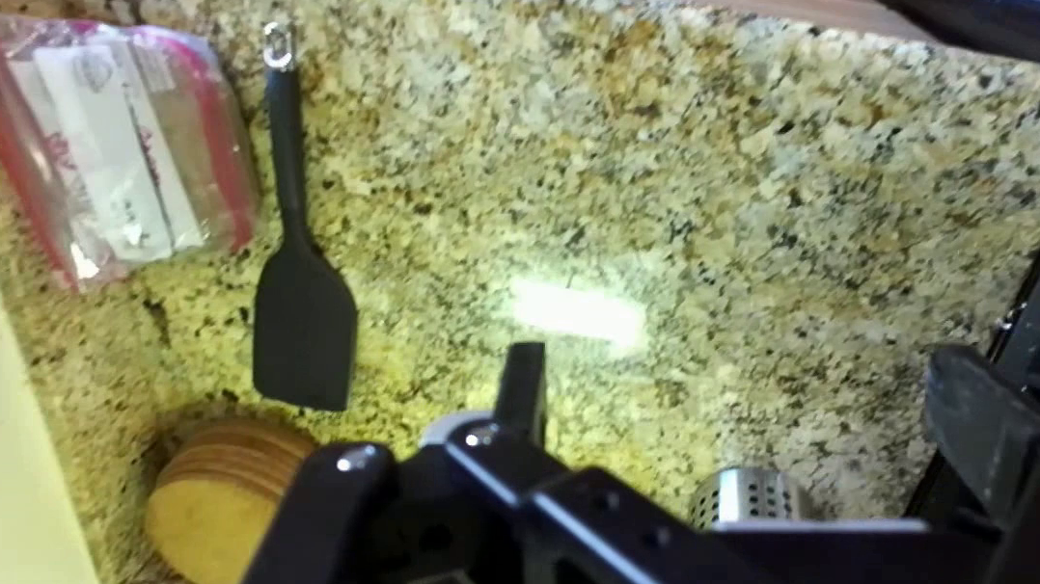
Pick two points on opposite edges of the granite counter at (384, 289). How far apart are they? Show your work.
True size ≈ 77.2 cm
Endpoints: (4, 289), (1016, 289)
Size in pixels = 1016 - 4 = 1012 px
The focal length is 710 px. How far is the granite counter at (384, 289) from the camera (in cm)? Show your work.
Distance from the camera = focal length · true size / size in pixels = 710 · 77.2 / 1012 = 54.2 cm
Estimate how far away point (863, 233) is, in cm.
53.1
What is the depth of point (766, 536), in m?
0.094
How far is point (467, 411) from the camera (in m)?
0.669
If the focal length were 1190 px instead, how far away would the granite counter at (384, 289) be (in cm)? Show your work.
Distance from the camera = focal length · true size / size in pixels = 1190 · 77.2 / 1012 = 90.8 cm
